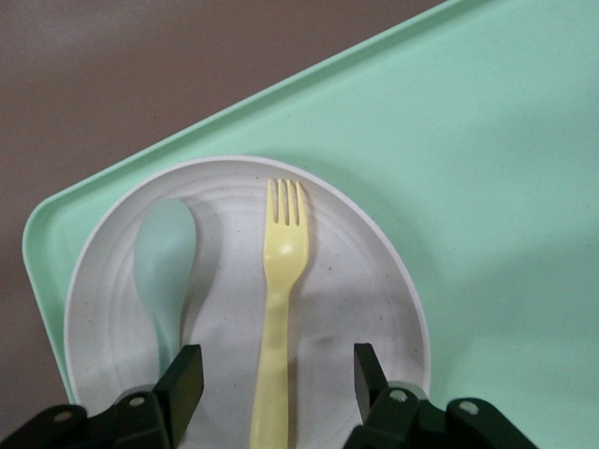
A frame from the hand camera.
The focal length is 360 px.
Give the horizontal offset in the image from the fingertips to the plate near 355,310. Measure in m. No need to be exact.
0.04 m right, more or less.

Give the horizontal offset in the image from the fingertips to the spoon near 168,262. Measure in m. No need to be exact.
0.06 m left, more or less.

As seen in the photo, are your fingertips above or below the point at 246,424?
In the photo, the fingertips are above the point at 246,424.

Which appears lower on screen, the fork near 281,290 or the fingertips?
The fingertips are lower in the 2D image.

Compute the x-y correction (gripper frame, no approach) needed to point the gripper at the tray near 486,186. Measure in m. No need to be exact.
The gripper should go 0.10 m right and 0.08 m up.

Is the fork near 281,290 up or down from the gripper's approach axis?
Go up.

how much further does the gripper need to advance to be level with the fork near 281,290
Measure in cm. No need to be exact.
Still 3 cm.

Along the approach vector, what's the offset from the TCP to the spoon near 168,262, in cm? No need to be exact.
3 cm forward.

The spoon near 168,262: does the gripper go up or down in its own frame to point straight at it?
Move the gripper up.

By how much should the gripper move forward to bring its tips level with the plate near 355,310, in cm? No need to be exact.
Still 3 cm.

